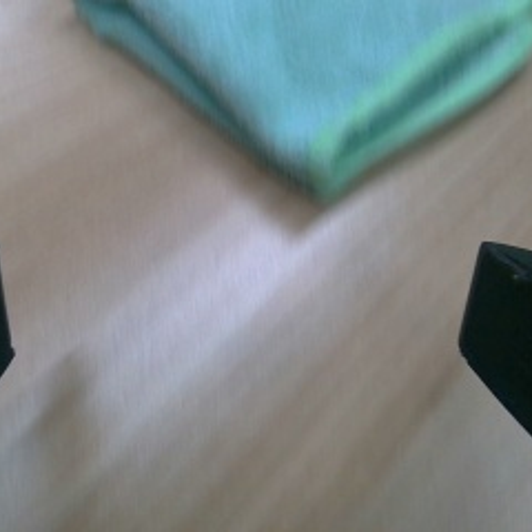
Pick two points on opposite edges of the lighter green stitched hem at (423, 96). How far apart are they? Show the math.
Physical span: about 2.1 cm
Edge pixels: (404, 67), (440, 120)
Apparent span = sqrt((440 - 404)^2 + (120 - 67)^2) = 64 px
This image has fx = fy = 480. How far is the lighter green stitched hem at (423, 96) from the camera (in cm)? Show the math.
Depth = focal length * physical span / apparent span = 480 * 2.1 / 64 = 15.8 cm
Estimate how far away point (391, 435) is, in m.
0.12
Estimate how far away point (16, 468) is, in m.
0.11
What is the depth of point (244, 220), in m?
0.14
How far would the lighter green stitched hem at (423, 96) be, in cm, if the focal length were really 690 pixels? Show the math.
Depth = focal length * physical span / apparent span = 690 * 2.1 / 64 = 22.6 cm
